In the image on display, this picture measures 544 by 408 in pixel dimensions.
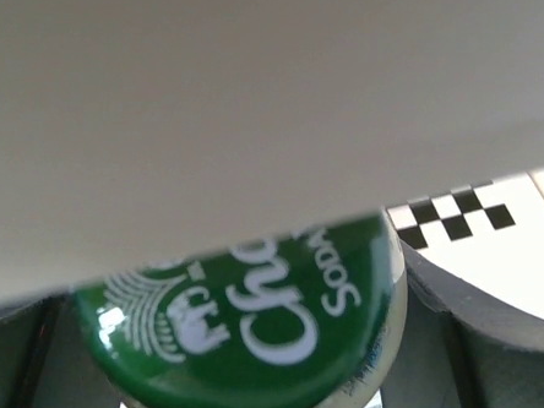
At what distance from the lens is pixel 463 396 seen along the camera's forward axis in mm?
48

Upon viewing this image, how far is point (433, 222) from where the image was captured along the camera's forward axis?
0.235 meters

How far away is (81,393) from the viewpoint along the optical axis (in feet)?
0.231

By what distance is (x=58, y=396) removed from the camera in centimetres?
6.3

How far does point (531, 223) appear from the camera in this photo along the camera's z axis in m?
0.238

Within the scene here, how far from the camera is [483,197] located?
243 mm

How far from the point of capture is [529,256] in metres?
0.229

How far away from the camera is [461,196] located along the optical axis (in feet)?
0.797
